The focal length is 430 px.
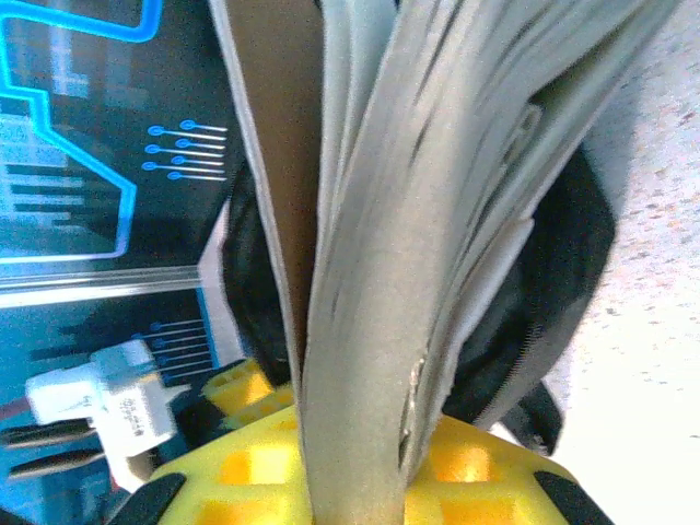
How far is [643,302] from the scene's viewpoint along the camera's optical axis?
0.22 meters

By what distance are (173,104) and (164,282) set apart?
0.47 meters

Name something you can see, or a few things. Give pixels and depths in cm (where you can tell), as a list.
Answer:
- pages [371, 273]: 5.2 cm
- bag [547, 283]

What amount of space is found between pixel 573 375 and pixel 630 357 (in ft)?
0.12

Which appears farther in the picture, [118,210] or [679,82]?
[118,210]

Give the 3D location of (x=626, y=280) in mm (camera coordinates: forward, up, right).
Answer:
(226, -7, 146)

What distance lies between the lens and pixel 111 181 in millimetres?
637

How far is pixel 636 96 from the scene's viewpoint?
0.708 feet

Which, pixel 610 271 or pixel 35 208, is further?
pixel 35 208

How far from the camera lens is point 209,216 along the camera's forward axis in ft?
2.59

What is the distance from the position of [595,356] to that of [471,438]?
20.7cm

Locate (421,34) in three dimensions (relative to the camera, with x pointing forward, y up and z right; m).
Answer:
(0.046, 0.025, 0.008)

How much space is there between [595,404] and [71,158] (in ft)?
2.16

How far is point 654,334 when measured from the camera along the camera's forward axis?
21.6cm

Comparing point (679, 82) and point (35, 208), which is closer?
point (679, 82)

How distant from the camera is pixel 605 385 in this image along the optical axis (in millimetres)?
238

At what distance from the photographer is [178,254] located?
2.895 feet

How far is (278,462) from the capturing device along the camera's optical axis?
71 millimetres
